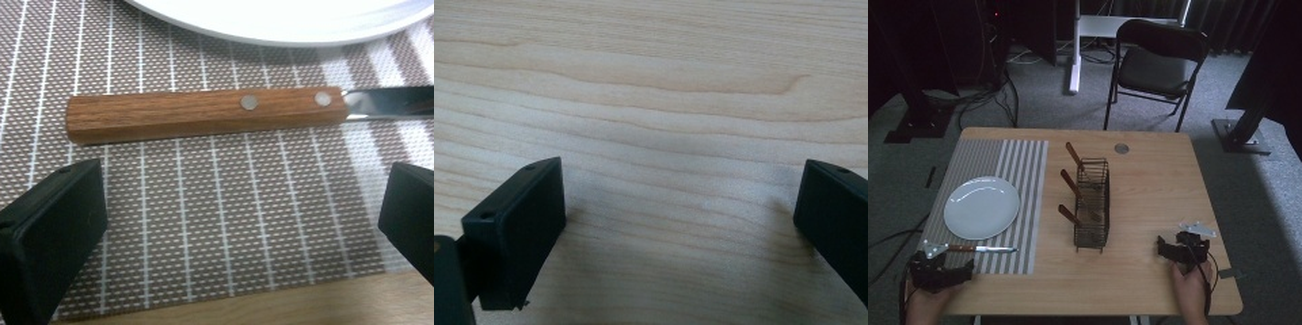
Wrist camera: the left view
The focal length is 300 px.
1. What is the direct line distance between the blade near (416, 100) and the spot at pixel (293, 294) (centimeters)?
~8.9cm
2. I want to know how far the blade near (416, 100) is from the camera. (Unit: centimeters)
~11.5cm
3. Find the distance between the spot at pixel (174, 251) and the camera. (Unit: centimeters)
~9.3cm
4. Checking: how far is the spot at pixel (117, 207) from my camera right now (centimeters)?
~9.8cm
